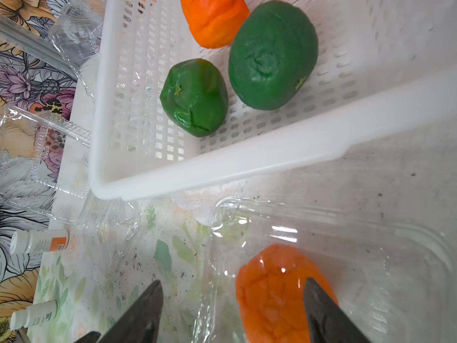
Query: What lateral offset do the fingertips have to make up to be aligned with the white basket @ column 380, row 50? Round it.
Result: 12 cm right
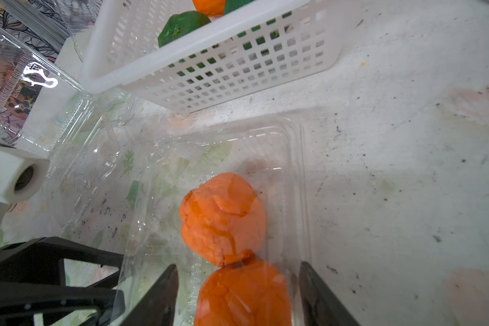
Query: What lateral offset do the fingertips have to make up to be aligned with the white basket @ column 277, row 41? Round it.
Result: 3 cm right
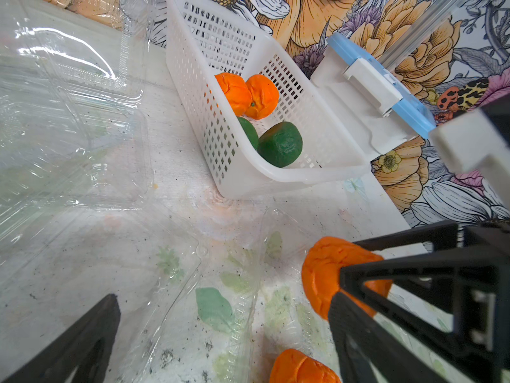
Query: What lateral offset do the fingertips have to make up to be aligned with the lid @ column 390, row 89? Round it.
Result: 27 cm right
